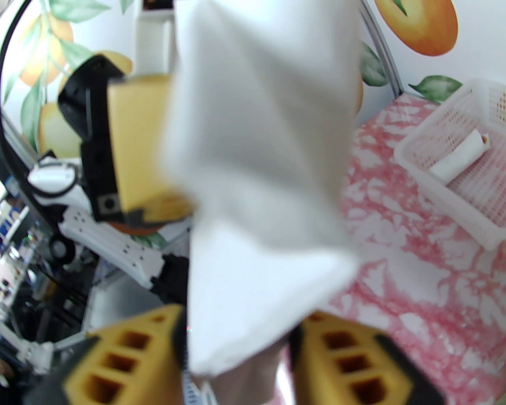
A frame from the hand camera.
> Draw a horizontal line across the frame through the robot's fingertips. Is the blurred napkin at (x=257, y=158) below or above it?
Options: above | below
above
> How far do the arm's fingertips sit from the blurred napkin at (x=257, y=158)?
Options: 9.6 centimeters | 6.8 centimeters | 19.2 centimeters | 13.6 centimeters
6.8 centimeters
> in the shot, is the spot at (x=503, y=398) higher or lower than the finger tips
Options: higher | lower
lower
